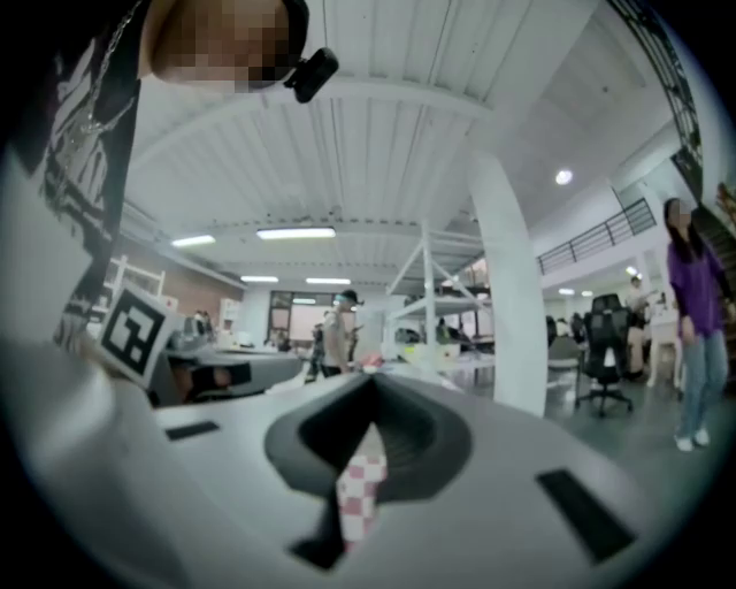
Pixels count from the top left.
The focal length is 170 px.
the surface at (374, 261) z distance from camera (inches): 171.6
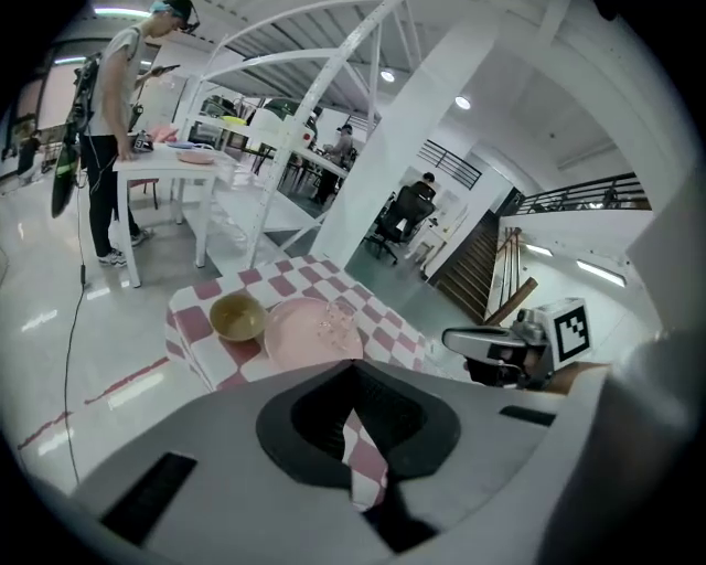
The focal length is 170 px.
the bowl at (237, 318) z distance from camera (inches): 13.1
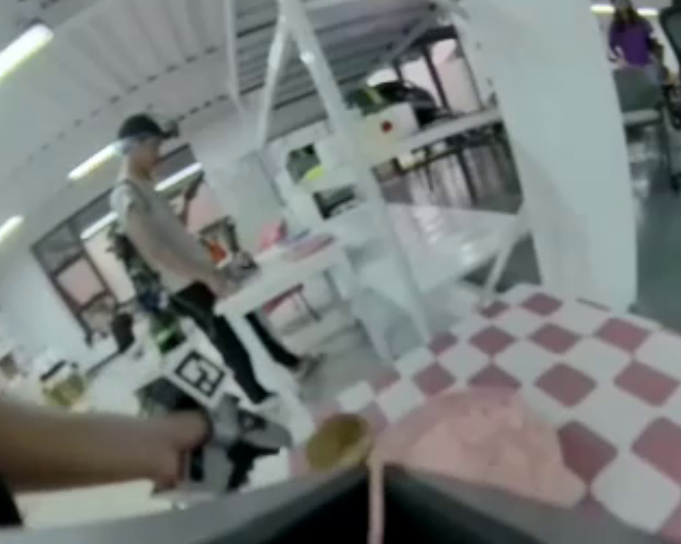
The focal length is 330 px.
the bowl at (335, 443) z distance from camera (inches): 19.0
